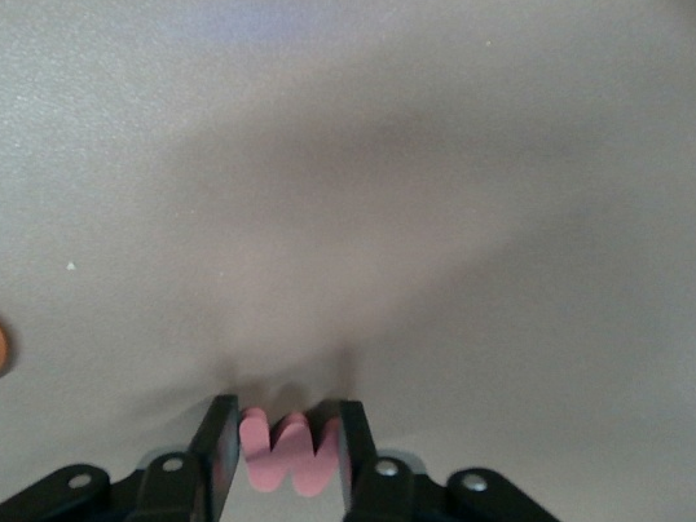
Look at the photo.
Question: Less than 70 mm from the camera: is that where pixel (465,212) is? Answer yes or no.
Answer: no

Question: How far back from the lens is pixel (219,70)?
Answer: Maybe 13.1 cm.

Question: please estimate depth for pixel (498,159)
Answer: Close to 14.7 cm.

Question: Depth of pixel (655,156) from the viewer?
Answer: Somewhere near 15.2 cm.

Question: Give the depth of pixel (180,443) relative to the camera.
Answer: Roughly 16.0 cm from the viewpoint.

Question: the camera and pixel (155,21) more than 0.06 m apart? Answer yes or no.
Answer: yes

